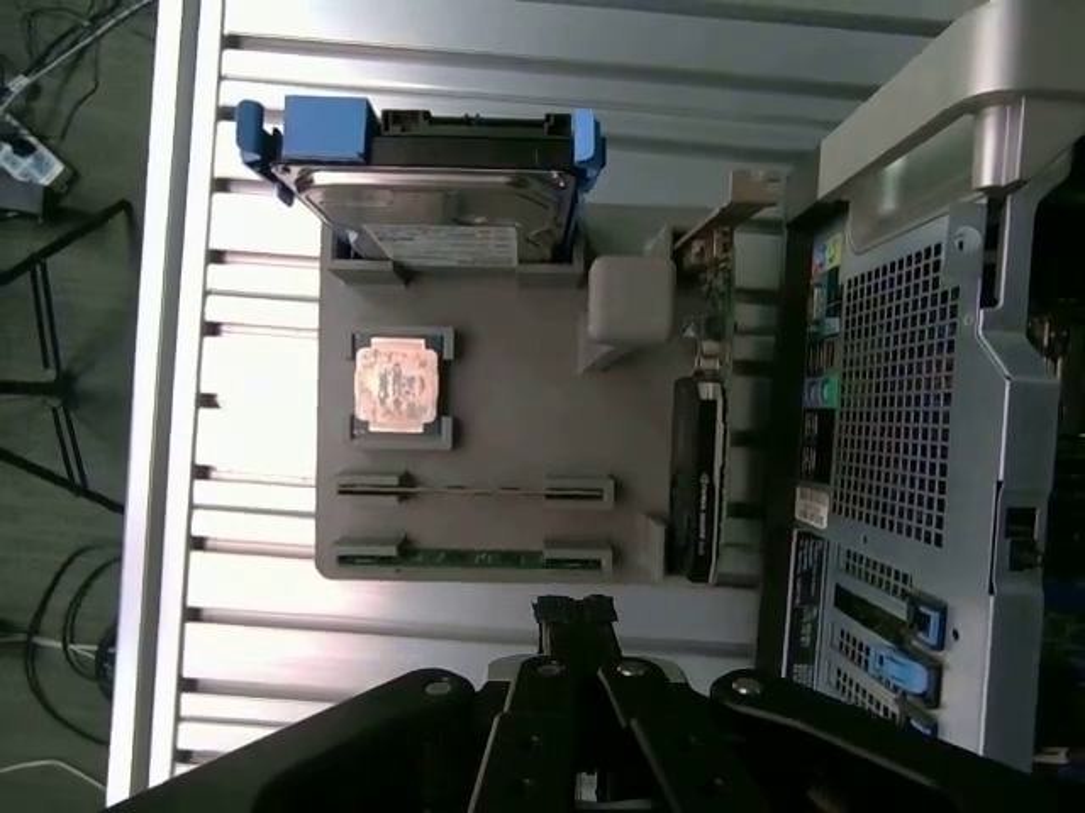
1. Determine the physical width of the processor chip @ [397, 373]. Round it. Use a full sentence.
From the image, the width of the processor chip @ [397, 373] is estimated at 0.04m.
